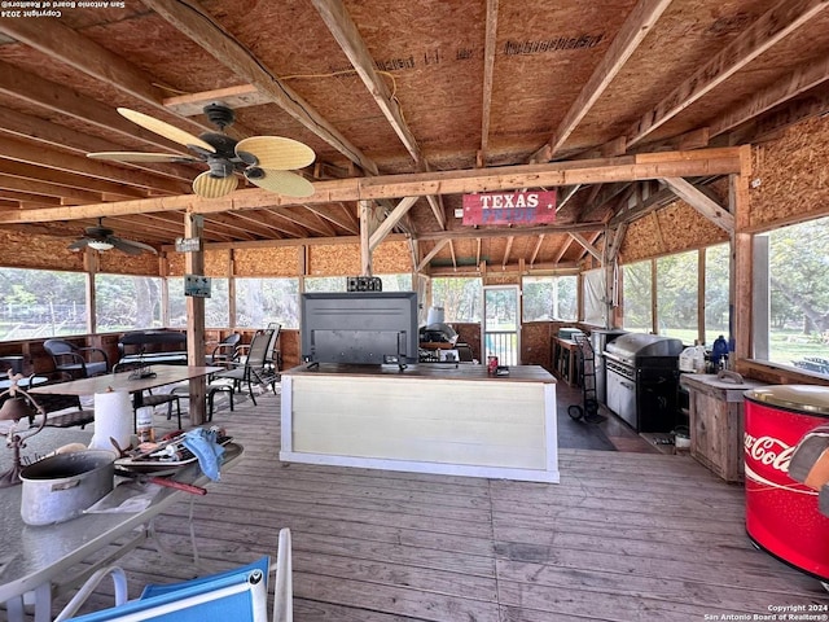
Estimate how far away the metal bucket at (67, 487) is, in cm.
112.4
